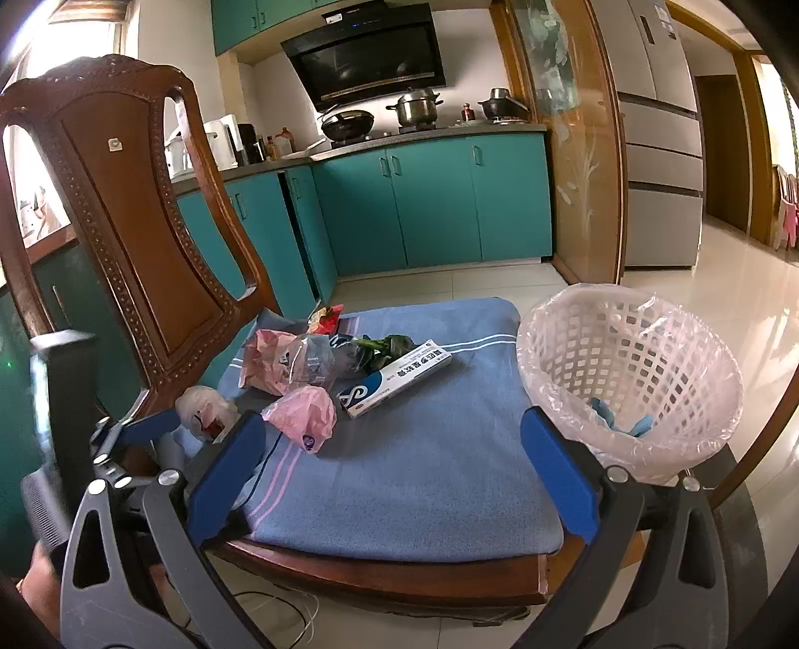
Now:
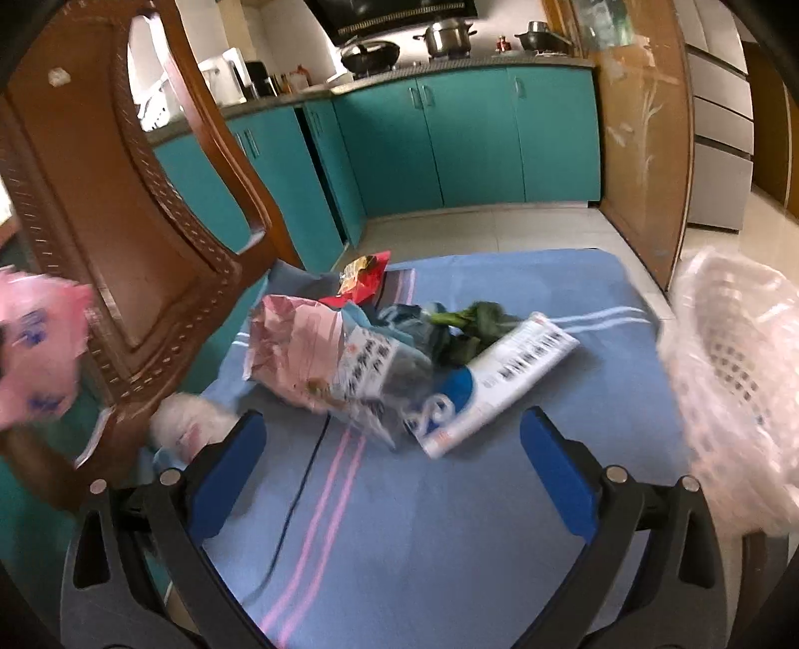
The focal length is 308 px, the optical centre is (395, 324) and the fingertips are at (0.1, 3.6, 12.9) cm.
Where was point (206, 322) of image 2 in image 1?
[216, 344]
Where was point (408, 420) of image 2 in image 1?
[342, 399]
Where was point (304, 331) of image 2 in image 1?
[283, 350]
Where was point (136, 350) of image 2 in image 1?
[170, 354]
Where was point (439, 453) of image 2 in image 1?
[357, 415]
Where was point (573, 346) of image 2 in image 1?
[449, 358]
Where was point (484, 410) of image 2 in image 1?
[385, 392]
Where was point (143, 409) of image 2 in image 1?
[171, 394]
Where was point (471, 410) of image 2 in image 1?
[378, 393]
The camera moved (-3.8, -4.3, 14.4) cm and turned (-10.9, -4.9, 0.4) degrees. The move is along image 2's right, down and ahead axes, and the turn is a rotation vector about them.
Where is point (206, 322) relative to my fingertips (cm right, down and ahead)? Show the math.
Same point in image 1: (216, 344)
Lens distortion: too large to triangulate
Depth ≈ 25.8 cm
Right of the camera ≈ -18.3 cm
Down from the camera ≈ -0.2 cm
From the fingertips = (right, down, depth) − fingertips = (-18.3, -0.2, 25.8) − (0.1, 3.6, 12.9) = (-18.4, -3.8, 12.9) cm
Between the fingers? no
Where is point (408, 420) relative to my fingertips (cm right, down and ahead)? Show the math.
Same point in image 1: (342, 399)
Lens distortion: small
With the camera's turn undone = (342, 399) rotated by (10.9, 4.9, -0.4) degrees = (370, 339)
Shift in y = 339 − 420 = -81 px
Pixels from centre = 339 − 324 = 15 px
Depth = (focal length × move down − pixels from centre × move ahead) / shift = (308 × (-4.3) − 15 × 14.4) / (-81) = (-1324.4 − 216) / (-81) = -1540.4 / (-81) = 19.0 cm
Right of the camera ≈ 0.8 cm
Down from the camera ≈ 6.2 cm
From the fingertips = (right, down, depth) − fingertips = (0.8, 6.2, 19.0) − (0.1, 3.6, 12.9) = (0.7, 2.6, 6.1) cm
Between the fingers? no
